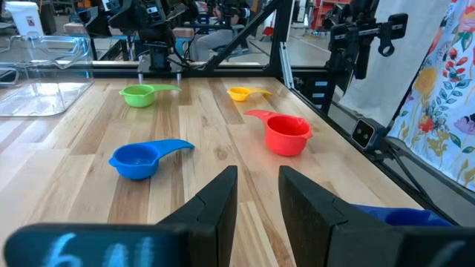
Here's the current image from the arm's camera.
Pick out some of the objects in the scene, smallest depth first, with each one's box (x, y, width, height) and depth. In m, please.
dark blue plastic object: [354, 205, 99, 21], 0.245 m
dark blue plastic object: [109, 139, 85, 41], 0.345 m
red measuring cup: [244, 110, 68, 46], 0.382 m
green measuring cup: [119, 85, 62, 23], 0.507 m
yellow measuring cup: [227, 87, 45, 14], 0.610 m
floral curtain: [389, 0, 86, 191], 1.925 m

